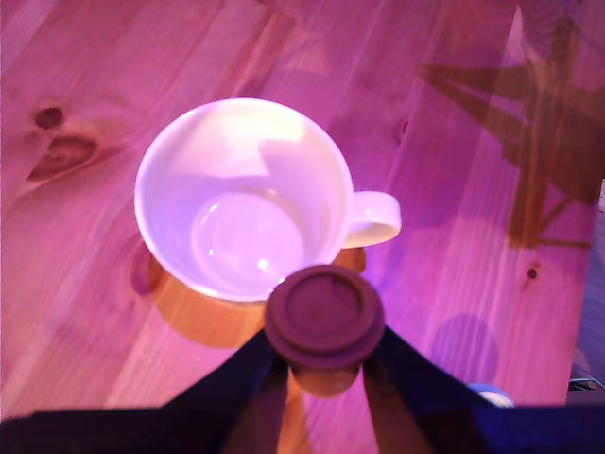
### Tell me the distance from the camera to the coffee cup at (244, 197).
23.1 cm

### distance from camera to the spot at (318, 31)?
28.0 cm

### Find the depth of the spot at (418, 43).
28.9 cm

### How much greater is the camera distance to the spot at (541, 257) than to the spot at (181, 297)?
3.4 cm

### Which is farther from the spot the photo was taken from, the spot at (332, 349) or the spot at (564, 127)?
the spot at (564, 127)

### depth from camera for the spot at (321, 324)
9.0 cm

